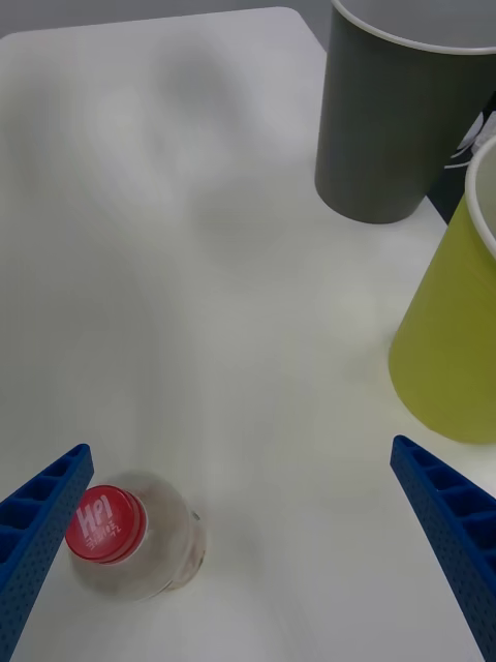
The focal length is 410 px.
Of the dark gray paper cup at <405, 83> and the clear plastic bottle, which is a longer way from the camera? Comparing the clear plastic bottle and the dark gray paper cup at <405, 83>, the more distant object is the dark gray paper cup.
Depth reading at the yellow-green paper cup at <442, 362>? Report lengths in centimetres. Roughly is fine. Seen from the camera, the yellow-green paper cup at <442, 362> lies at a depth of 33 cm.
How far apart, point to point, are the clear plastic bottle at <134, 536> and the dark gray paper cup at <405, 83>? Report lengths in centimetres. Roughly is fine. Measured in 3D, the distance from the clear plastic bottle at <134, 536> to the dark gray paper cup at <405, 83> is 43 cm.
